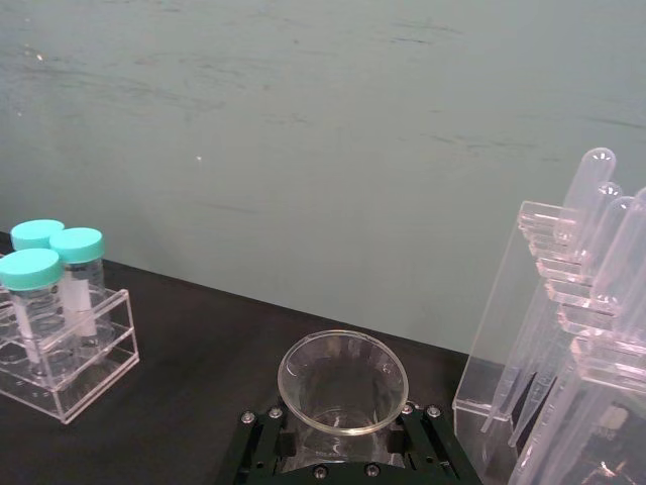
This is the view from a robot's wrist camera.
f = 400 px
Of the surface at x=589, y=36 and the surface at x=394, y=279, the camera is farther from the surface at x=394, y=279.
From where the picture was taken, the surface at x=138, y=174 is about 0.747 m away.
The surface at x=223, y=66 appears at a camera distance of 0.609 m.
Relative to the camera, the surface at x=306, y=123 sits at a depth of 0.607 m.
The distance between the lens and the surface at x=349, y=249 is 0.678 m.
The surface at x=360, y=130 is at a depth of 0.585 m.
